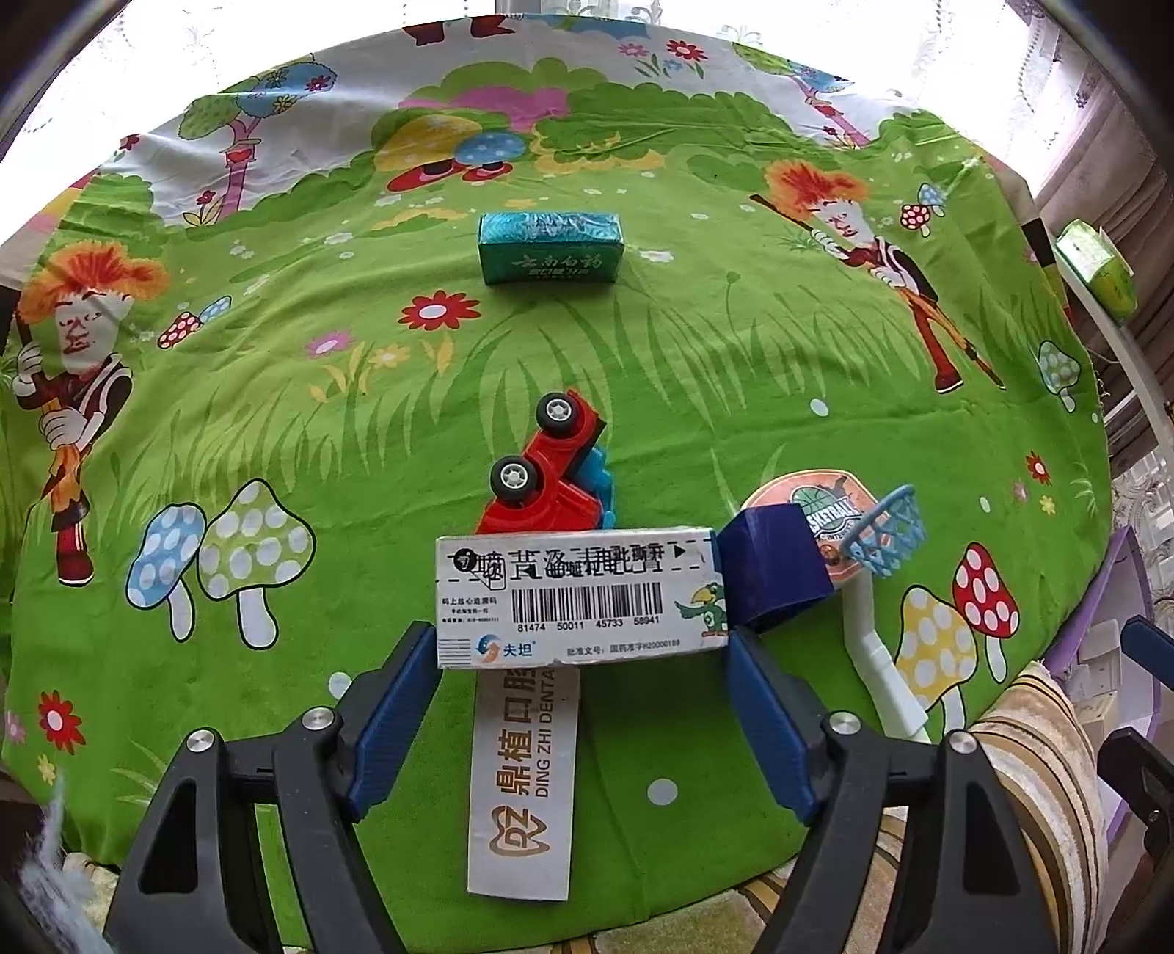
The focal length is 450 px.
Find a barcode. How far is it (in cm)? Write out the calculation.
Pixel: (577, 599)
Endpoints: (512, 606), (662, 599)
Size in pixels = √((662 - 512)² + (606 - 599)²) = 150 px
Physical size ≈ 3.7 cm
Depth = focal length · physical size / size in pixels = 450 · 3.7 / 150 = 11.1 cm
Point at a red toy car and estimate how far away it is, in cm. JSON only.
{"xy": [551, 470], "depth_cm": 13.3}
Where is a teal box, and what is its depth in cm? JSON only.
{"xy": [551, 246], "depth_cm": 18.9}
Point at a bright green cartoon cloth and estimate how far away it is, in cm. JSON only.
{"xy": [734, 368], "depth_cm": 19.6}
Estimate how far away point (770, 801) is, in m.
0.122
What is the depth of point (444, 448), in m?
0.169
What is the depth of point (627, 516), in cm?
16.2
